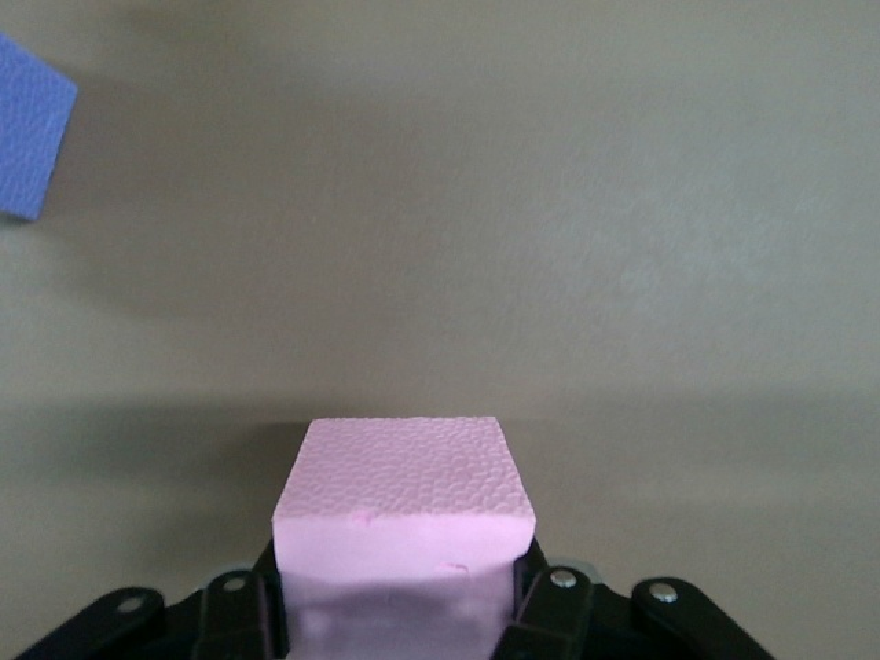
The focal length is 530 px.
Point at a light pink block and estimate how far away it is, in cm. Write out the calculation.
Location: (402, 508)
Endpoints: (274, 539), (530, 539)
Span in the image = 530 − 274 = 256 px
Real span ≈ 5.8 cm
Distance from the camera = focal length × real span ÷ span in the image = 530 × 5.8 ÷ 256 = 12.0 cm
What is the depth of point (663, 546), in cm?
22.6
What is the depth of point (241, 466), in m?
0.22
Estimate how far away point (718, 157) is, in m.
0.23
